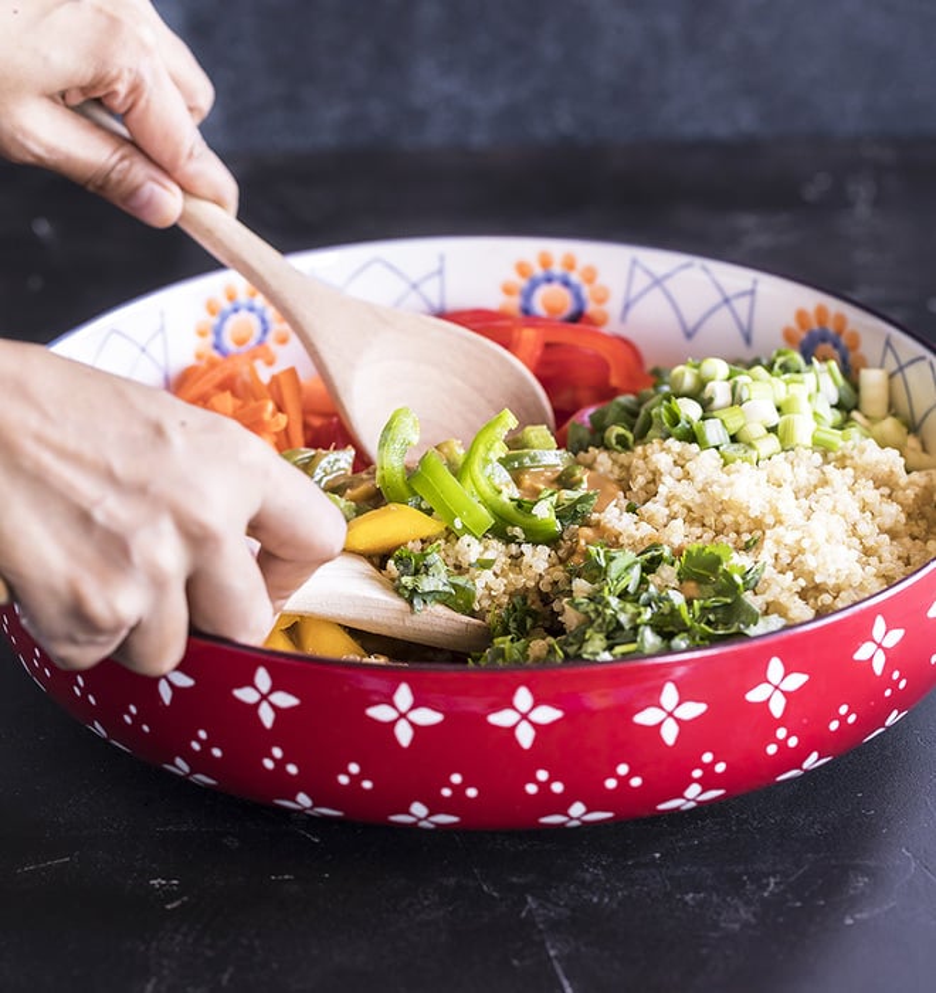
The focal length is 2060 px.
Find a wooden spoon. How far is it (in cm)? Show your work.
Position in the image: (370, 339)
Edges: (81, 109), (549, 424)
Size in the image = sqrt((549 - 81)^2 + (424 - 109)^2) = 564 px
Actual size ≈ 19.0 cm
Depth = focal length * actual size / size in the image = 2060 * 19.0 / 564 = 69.4 cm
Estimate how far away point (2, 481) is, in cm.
47.5
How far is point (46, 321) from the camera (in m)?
0.863
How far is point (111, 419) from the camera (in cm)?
48.3
